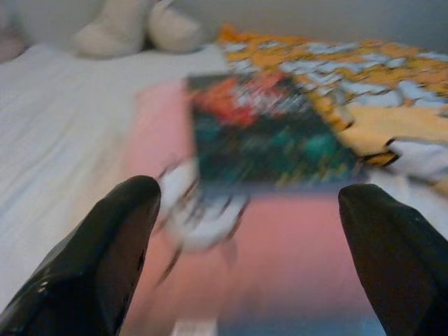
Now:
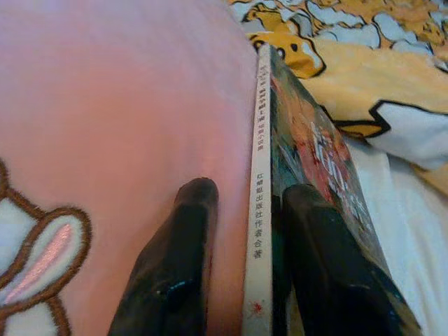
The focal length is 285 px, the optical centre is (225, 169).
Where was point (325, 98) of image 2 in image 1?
[354, 141]
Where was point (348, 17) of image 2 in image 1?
[375, 86]
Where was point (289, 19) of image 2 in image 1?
[327, 94]
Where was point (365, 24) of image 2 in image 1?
[390, 89]
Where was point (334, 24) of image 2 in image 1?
[364, 93]
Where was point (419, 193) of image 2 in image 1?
[433, 199]
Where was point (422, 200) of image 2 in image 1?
[435, 203]
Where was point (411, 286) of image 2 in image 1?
hidden
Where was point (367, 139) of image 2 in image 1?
[387, 165]
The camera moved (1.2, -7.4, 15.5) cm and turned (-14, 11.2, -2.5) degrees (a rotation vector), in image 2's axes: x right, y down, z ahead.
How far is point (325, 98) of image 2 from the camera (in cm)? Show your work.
In image 1: (354, 141)
Lens distortion: small
With the camera's turn undone = (354, 141) rotated by (14, -11.2, 2.5) degrees = (299, 76)
Disparity in x = 299 − 325 = -26 px
Pixels from centre = 299 − 225 = 74 px
Depth = (focal length × move right − pixels from centre × move ahead) / disparity = (285 × 1.2 − 74 × 15.5) / (-26) = (342 − 1147) / (-26) = -805 / (-26) = 31.0 cm
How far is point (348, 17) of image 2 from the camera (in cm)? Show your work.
In image 1: (375, 86)
Lens distortion: small
With the camera's turn undone = (375, 86) rotated by (14, -11.2, 2.5) degrees = (326, 20)
Disparity in x = 326 − 348 = -22 px
Pixels from centre = 326 − 225 = 101 px
Depth = (focal length × move right − pixels from centre × move ahead) / disparity = (285 × 1.2 − 101 × 15.5) / (-22) = (342 − 1565.5) / (-22) = -1223.5 / (-22) = 55.6 cm
